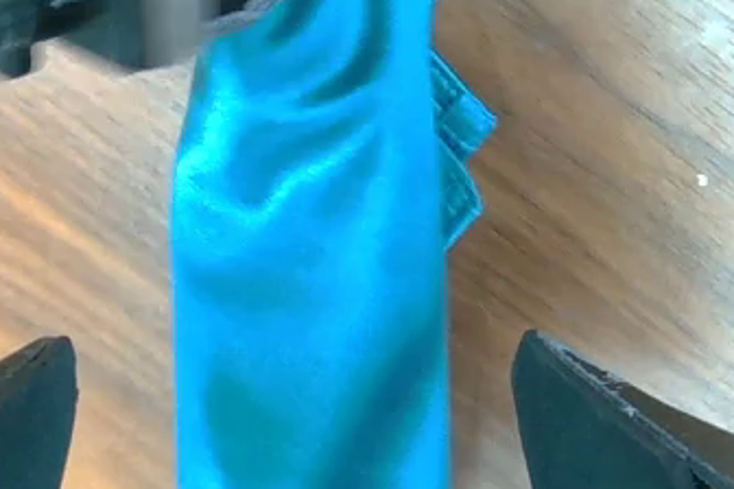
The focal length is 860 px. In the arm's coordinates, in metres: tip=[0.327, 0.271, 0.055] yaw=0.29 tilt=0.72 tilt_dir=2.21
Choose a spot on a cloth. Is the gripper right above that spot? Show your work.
Cloth: at (309, 239)
Where the gripper would land: (316, 328)
Gap right in the image ≈ -0.002 m
Gap up in the image ≈ 0.017 m
Image right, in the arm's axes = (cos(yaw), sin(yaw)) = (cos(0.29), sin(0.29)) = (0.958, 0.286)
Image up, in the arm's axes = (-sin(yaw), cos(yaw)) = (-0.286, 0.958)
Move = gap right × image right + gap up × image up = -0.002 × (0.958, 0.286) + 0.017 × (-0.286, 0.958) = (-0.007, 0.016) m
Goal = tip + move = (0.327, 0.271) + (-0.007, 0.016) = (0.320, 0.287) m
Length of the move = √((-0.007)² + 0.016²) = 0.017 m
Lined up (within 0.02 m)? 0.017 < 0.02, so yes
